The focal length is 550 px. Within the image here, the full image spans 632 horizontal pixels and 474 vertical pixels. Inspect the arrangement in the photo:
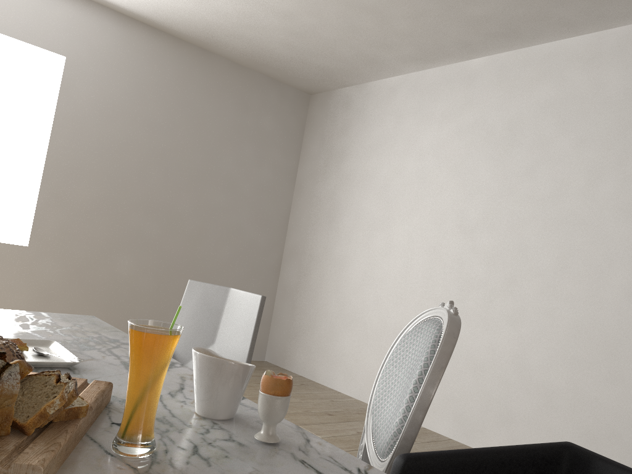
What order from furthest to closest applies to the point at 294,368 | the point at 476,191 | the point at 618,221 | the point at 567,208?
the point at 294,368 → the point at 476,191 → the point at 567,208 → the point at 618,221

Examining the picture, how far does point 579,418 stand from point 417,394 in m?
2.03

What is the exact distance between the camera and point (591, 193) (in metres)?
2.84

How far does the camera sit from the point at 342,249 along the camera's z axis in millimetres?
4221

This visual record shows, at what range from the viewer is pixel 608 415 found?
261cm

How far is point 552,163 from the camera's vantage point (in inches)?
119

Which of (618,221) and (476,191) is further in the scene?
(476,191)

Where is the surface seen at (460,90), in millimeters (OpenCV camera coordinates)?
(954, -966, 3608)

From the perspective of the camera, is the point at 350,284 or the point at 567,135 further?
the point at 350,284

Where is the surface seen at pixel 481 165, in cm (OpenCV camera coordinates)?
(102, -45, 339)

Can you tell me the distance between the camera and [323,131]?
15.3 ft

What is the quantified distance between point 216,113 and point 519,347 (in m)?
2.79

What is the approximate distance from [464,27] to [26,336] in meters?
2.83

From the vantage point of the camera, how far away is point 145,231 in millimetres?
3994

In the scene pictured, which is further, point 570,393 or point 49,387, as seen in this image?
point 570,393

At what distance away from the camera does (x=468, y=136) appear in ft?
11.5

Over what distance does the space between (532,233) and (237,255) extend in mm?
2361

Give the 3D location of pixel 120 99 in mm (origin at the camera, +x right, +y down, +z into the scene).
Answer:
(-1367, -958, 3819)

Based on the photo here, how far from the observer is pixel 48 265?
3.59m

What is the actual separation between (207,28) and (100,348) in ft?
9.99

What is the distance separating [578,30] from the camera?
2986 millimetres

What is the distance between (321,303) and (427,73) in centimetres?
189

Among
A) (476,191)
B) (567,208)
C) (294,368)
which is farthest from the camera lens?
(294,368)
